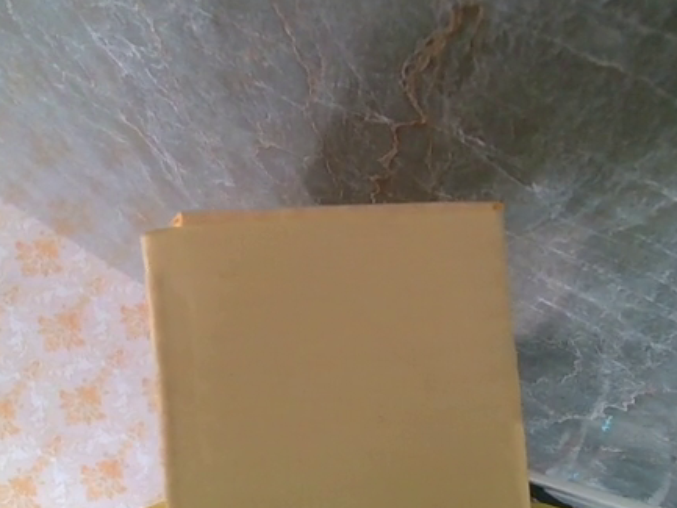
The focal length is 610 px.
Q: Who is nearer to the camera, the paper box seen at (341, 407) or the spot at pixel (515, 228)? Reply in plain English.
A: When the paper box seen at (341, 407) and the spot at pixel (515, 228) are compared by distance to the camera, the closer is the paper box seen at (341, 407).
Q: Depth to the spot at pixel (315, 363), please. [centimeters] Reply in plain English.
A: The camera is separated from the spot at pixel (315, 363) by 6.7 cm.
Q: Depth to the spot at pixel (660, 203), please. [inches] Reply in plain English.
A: The depth of the spot at pixel (660, 203) is 3.6 in.
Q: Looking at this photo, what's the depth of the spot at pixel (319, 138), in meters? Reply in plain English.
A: Along the camera's viewing axis, the spot at pixel (319, 138) is 0.138 m out.
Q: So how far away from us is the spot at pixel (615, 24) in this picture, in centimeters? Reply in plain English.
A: Measured from the camera, the spot at pixel (615, 24) is 7.0 cm away.
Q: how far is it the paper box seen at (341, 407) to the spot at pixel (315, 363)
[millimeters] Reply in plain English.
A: The direct distance between the paper box seen at (341, 407) and the spot at pixel (315, 363) works out to 6 mm.
